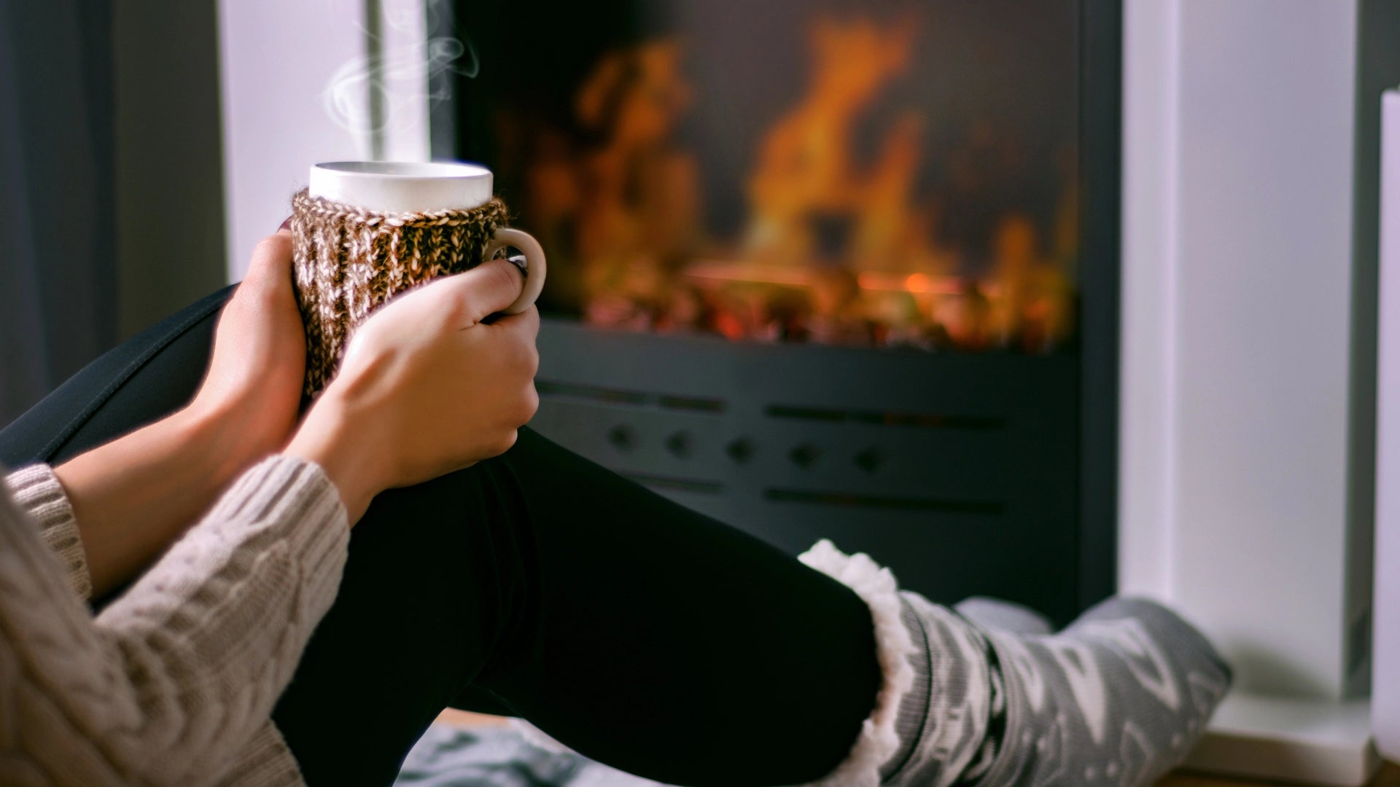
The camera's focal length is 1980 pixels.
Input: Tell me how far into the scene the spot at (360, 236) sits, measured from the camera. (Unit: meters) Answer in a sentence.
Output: The distance between the lens and the spot at (360, 236) is 0.912 m.
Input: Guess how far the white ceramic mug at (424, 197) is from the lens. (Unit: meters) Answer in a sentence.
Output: In this image, the depth of the white ceramic mug at (424, 197) is roughly 0.913 m.
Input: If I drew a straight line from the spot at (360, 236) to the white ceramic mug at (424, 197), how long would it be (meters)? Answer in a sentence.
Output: The real-world distance between the spot at (360, 236) and the white ceramic mug at (424, 197) is approximately 0.034 m.
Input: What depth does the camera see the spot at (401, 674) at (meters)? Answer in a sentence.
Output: The camera is separated from the spot at (401, 674) by 0.906 m.
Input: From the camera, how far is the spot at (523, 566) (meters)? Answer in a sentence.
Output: The camera is separated from the spot at (523, 566) by 0.990 m.
